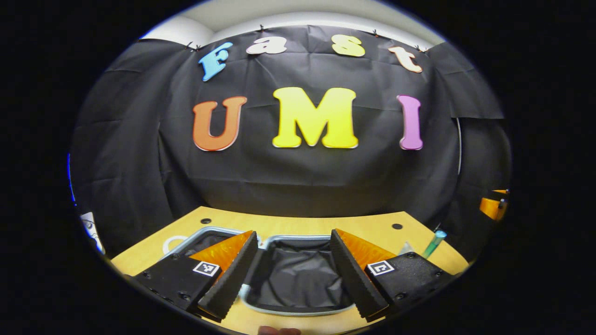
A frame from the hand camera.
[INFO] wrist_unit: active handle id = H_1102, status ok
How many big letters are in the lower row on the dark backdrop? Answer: There are three letters in the lower row.
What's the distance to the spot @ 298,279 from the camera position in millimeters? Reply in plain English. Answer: Estimated at 261 mm.
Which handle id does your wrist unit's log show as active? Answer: H_1102
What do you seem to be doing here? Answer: My open gripper is held over the table by the containers, perhaps getting ready to pick something up or put it down, but the exact task isn't clear.
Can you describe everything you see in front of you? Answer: I see a light wooden table with black-lined, pale-rimmed containers on it, and my gripper with its orange fingers and black-and-white markers reaching over it. Behind the table hangs a wrinkled black cloth with colorful letters spelling "Fast UMI". A blue-green tube-like object is near the right side of the table.
